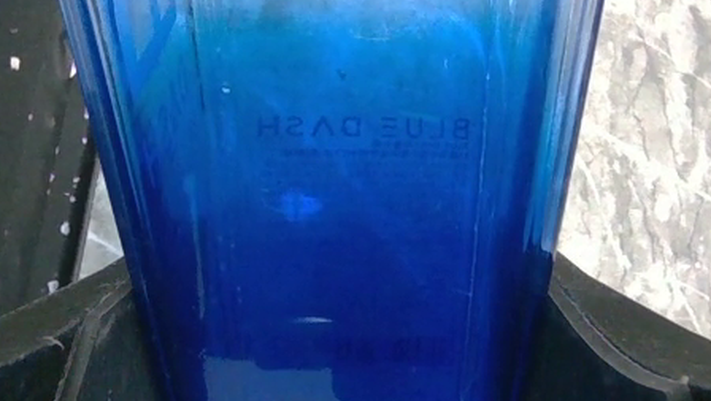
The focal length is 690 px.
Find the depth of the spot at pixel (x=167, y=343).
About 0.102 m

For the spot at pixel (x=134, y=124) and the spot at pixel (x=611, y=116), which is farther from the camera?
The spot at pixel (x=611, y=116)

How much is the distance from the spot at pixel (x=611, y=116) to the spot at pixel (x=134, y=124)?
About 0.216 m

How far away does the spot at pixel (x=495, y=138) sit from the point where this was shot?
About 0.082 m

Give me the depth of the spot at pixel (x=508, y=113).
About 0.081 m

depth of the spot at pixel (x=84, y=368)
About 0.087 m

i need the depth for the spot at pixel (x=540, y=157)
About 0.086 m

